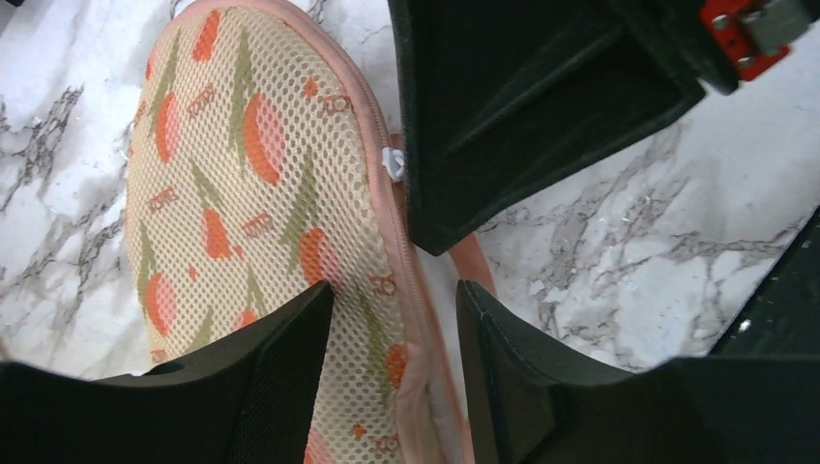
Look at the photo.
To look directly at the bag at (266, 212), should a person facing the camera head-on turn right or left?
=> Right.
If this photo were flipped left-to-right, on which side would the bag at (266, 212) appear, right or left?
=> Right.
